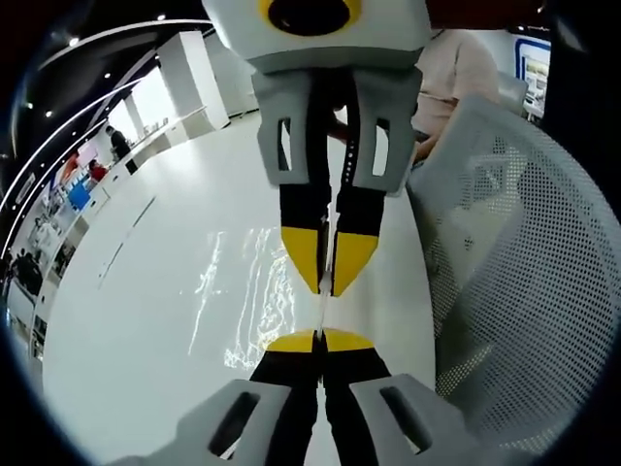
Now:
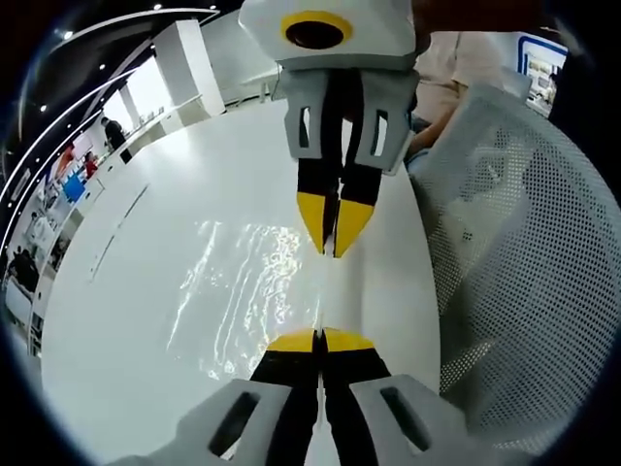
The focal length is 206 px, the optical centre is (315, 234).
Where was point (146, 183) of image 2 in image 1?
[153, 194]
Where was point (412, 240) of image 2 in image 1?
[413, 249]
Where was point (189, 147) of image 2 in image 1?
[195, 159]
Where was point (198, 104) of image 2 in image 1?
[202, 116]
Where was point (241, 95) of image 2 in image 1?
[244, 107]
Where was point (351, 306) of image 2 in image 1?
[355, 312]
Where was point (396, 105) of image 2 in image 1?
moved
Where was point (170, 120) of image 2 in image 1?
[175, 132]
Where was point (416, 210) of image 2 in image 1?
[417, 220]
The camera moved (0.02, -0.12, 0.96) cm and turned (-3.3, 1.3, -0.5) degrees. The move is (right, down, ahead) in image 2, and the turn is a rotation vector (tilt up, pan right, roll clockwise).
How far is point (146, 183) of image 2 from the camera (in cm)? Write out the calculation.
Match in image 1: (153, 194)
Lens distortion: too large to triangulate
Depth by eye ≈ 41.4 cm
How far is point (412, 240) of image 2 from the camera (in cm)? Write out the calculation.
Match in image 1: (413, 249)
Lens distortion: too large to triangulate
Depth by eye ≈ 19.1 cm
